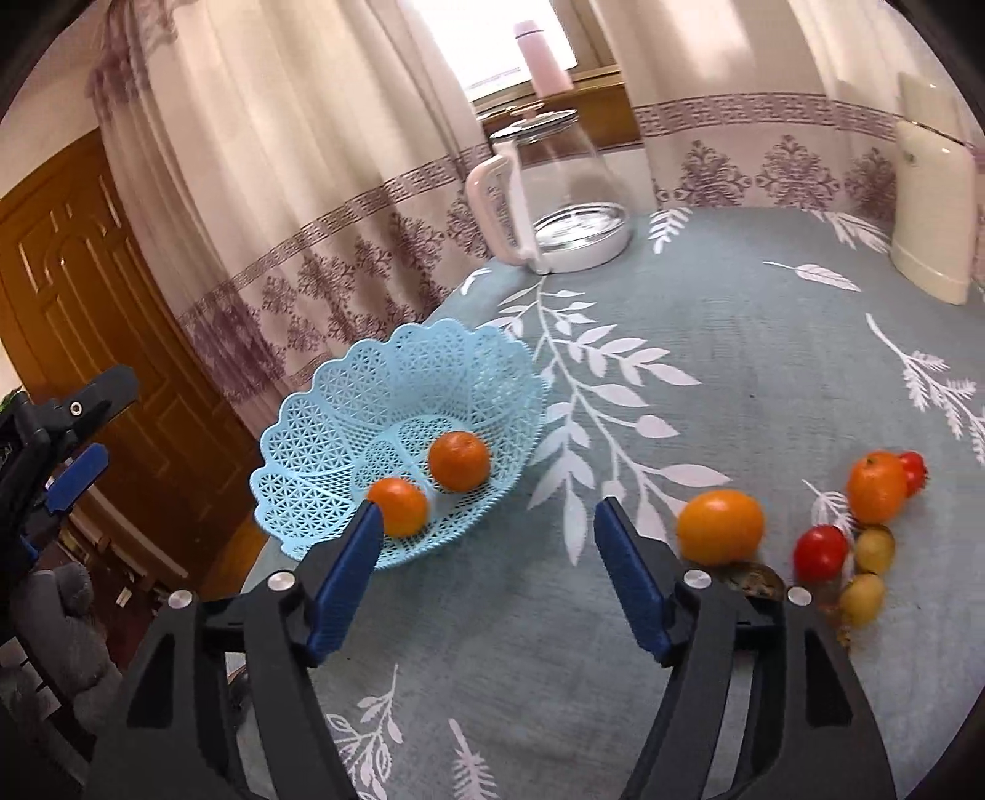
Determine the distance from the light blue lattice basket near 370,415 to the orange fruit near 456,456. Roughly is fine.
Answer:
~121 mm
Pick the farther one: the orange fruit near 456,456 or the light blue lattice basket.
Answer:
the light blue lattice basket
The orange fruit near 456,456: how wide? Roughly is fine.
Answer:
~39 mm
